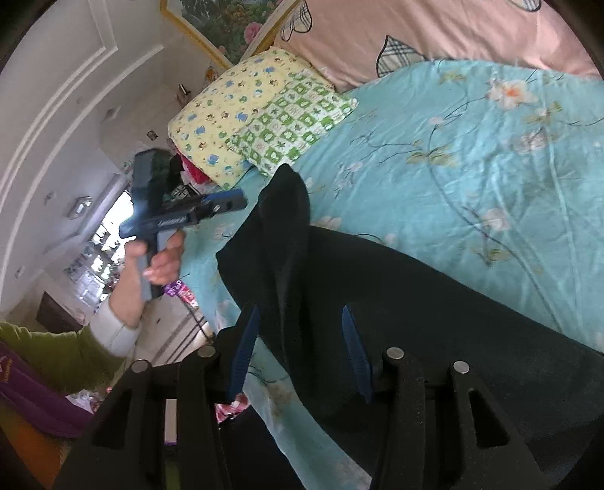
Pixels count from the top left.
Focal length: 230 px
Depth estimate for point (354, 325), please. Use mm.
Its depth is about 93 millimeters.
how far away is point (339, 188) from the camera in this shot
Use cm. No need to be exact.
Maybe 37 centimeters.
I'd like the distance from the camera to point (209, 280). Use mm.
Its depth is about 471 millimeters.
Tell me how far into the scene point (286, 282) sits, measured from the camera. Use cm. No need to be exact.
Point (286, 282) sits about 23 centimeters away.
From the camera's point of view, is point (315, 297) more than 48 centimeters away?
no
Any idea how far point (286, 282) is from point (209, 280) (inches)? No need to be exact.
Somewhere around 12 inches.
